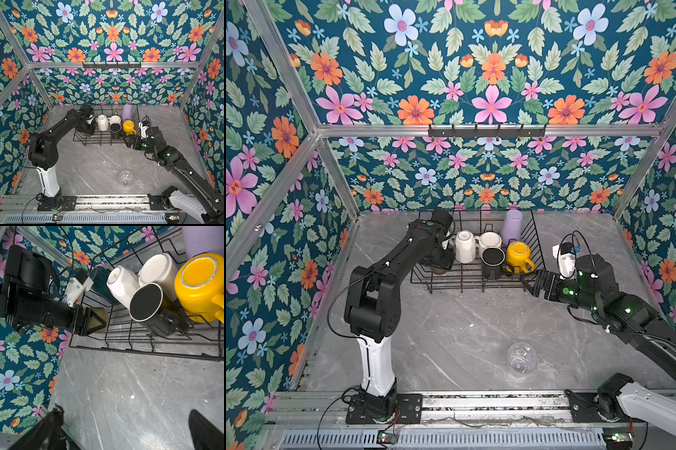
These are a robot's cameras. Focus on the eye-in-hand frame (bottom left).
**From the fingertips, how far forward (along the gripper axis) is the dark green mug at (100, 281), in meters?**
0.383 m

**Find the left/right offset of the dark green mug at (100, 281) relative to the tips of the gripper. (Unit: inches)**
Left by 2.5 in

